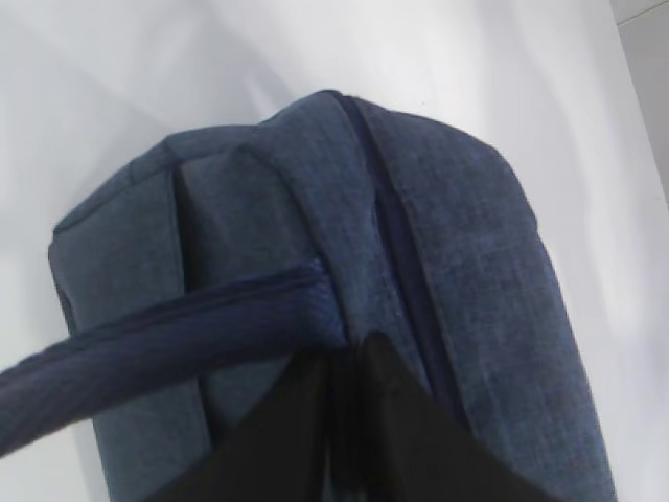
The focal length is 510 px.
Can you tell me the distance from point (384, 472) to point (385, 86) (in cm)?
37.5

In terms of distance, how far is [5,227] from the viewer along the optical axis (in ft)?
0.823

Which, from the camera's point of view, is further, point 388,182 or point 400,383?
point 388,182

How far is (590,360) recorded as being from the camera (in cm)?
51.6

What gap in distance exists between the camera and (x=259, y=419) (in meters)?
0.081

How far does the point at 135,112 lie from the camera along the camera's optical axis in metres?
0.295

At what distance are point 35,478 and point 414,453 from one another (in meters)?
0.243

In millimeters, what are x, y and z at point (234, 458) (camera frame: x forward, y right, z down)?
(71, -14, 31)

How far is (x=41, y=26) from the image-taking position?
0.896ft

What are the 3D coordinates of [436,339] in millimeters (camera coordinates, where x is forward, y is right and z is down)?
(125, 25, 26)

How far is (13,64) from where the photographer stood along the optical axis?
26.3 cm

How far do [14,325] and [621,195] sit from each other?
61.0cm

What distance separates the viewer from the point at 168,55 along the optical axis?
0.311m

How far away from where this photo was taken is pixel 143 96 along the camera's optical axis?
29.9 centimetres

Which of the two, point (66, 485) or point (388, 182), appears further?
point (66, 485)

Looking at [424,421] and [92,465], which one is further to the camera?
[92,465]

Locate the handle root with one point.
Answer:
[305, 304]

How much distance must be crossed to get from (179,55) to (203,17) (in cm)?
3.3
